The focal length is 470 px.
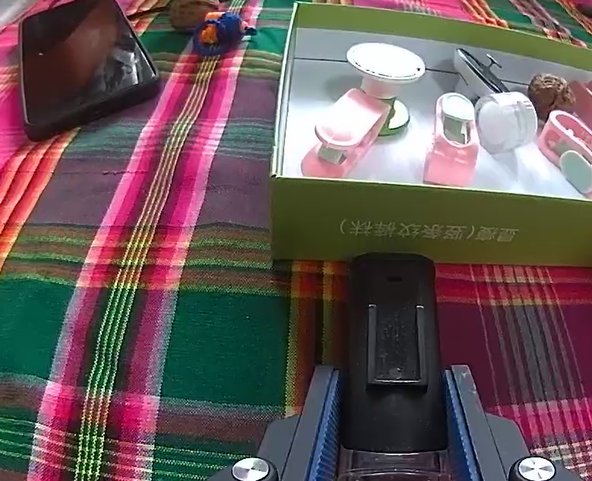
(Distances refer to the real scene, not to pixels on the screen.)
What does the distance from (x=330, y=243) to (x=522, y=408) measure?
0.079 m

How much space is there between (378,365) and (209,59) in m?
0.205

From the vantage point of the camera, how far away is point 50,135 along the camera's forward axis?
0.204m

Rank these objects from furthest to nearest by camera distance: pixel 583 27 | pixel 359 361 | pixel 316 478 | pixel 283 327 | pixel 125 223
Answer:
pixel 583 27 > pixel 125 223 > pixel 283 327 > pixel 359 361 > pixel 316 478

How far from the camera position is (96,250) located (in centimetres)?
16.0

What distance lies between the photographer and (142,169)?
18.9 centimetres

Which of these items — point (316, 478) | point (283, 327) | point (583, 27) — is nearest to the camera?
point (316, 478)

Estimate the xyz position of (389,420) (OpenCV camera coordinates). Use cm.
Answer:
(2.1, 4.2, 10.2)

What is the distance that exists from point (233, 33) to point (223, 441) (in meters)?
0.220

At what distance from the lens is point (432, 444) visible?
0.324 feet

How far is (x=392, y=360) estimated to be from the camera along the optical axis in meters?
0.111

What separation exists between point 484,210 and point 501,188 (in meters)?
0.061

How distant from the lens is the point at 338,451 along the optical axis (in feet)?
0.339

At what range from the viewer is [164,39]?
0.885 feet

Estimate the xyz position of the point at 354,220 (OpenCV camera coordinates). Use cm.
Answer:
(1.8, -0.6, 14.0)

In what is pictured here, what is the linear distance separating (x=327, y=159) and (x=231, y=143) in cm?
4.9

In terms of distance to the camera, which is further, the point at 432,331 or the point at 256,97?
the point at 256,97

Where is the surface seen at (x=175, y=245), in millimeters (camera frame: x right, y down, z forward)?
(-43, 1, 161)

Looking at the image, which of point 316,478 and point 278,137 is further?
point 278,137

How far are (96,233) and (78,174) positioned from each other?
39 mm

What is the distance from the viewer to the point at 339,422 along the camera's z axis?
107 millimetres

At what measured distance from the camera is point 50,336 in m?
0.137

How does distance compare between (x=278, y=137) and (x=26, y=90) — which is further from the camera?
(x=26, y=90)
